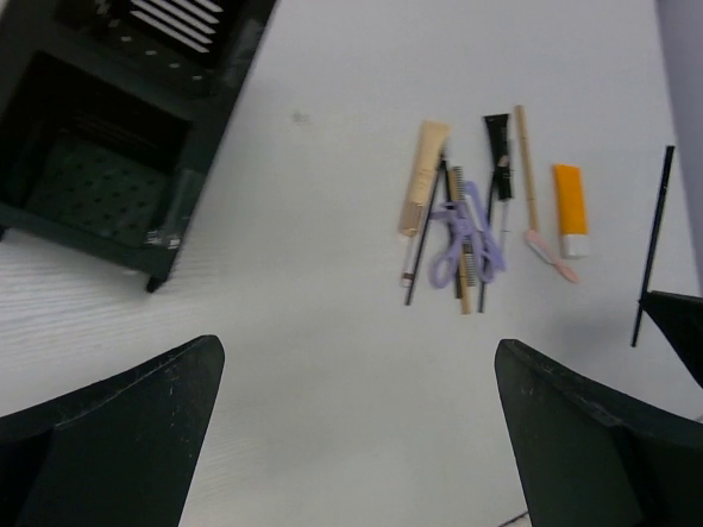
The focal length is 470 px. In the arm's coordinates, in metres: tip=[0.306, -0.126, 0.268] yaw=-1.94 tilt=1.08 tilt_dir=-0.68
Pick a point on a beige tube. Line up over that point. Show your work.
Beige tube: at (434, 133)
Spot straight below the gripper: (213, 344)
Offset right in the picture: about 0.204 m
Offset up in the picture: about 0.213 m
Picture right, in the arm's axes = (cos(yaw), sin(yaw)) = (cos(-1.94), sin(-1.94)) = (-0.361, -0.933)
Picture up, in the arm's axes = (-sin(yaw), cos(yaw)) = (0.933, -0.361)
Move = offset right * picture right + offset up * picture up = 0.204 * (-0.361, -0.933) + 0.213 * (0.933, -0.361) = (0.125, -0.267) m
New position = tip + move = (0.306, -0.126) + (0.125, -0.267) = (0.431, -0.393) m
Length of the move = sqrt(0.125^2 + (-0.267)^2) = 0.295 m
Lined up to begin with (within 0.02 m)? 0.295 >= 0.02, so no
